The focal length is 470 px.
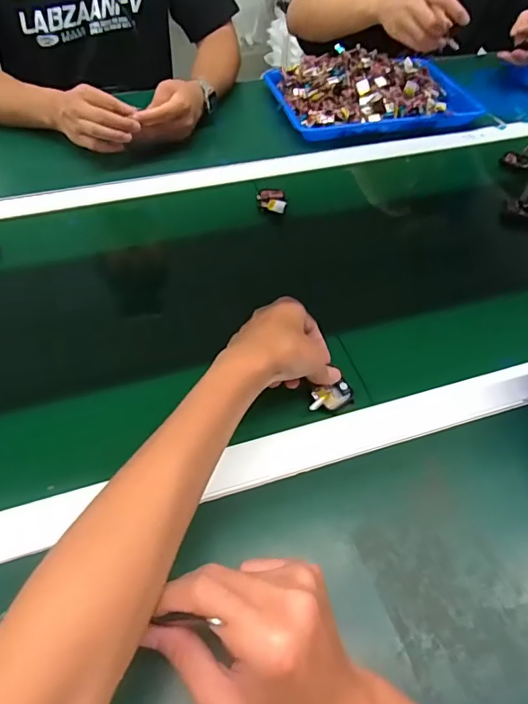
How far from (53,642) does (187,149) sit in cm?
72.6

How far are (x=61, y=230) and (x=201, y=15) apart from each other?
1.554 feet

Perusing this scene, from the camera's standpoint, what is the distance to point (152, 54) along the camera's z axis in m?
0.867

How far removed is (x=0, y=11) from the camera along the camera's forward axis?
30.22 inches

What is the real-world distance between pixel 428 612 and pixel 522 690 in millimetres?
70

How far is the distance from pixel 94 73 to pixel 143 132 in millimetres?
283

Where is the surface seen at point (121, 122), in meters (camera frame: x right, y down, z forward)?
(-0.193, -0.311, 0.644)

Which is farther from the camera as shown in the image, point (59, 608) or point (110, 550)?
point (110, 550)

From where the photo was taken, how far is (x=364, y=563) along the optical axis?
36.1cm

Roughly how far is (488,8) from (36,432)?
4.261 ft

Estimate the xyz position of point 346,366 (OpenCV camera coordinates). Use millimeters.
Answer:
(84, 15, 480)

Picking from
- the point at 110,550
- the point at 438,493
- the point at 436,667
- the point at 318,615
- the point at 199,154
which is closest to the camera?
the point at 110,550

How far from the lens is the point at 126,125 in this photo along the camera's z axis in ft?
2.124

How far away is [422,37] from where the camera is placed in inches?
28.22

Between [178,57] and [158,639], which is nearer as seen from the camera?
[158,639]

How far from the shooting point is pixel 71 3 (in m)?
0.781

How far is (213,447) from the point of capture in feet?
0.974

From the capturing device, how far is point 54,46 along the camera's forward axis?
807 mm

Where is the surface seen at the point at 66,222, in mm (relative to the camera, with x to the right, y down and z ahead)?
(-367, -241, 881)

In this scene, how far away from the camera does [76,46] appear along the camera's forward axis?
822 mm

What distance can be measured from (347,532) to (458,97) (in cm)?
79.3

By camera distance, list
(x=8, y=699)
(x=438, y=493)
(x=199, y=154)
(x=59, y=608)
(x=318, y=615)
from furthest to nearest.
(x=199, y=154) > (x=438, y=493) > (x=318, y=615) > (x=59, y=608) > (x=8, y=699)

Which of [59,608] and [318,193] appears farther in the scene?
[318,193]
